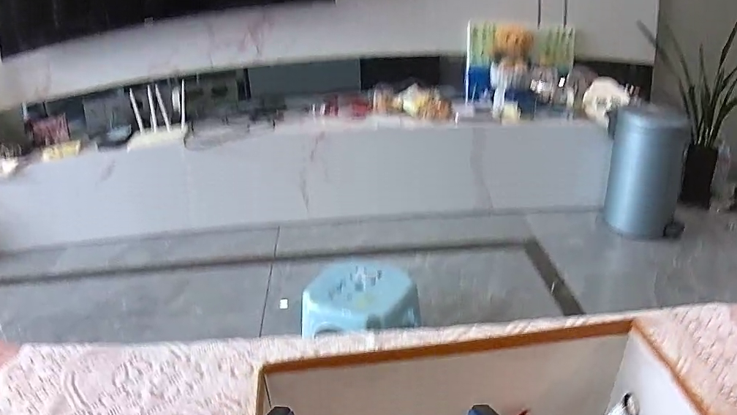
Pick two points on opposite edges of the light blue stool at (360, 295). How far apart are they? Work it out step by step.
Actual span ≈ 24.7 cm
Opposite edges: (301, 301), (417, 291)
Apparent span = √((417 - 301)² + (301 - 291)²) = 116 px
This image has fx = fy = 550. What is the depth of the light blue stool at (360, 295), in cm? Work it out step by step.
Depth = focal length × actual span / apparent span = 550 × 24.7 / 116 = 117.1 cm
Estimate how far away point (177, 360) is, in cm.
56.6
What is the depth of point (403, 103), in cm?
175.5
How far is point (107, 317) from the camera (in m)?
1.378
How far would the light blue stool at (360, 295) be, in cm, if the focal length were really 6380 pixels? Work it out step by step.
Depth = focal length × actual span / apparent span = 6380 × 24.7 / 116 = 1358.5 cm
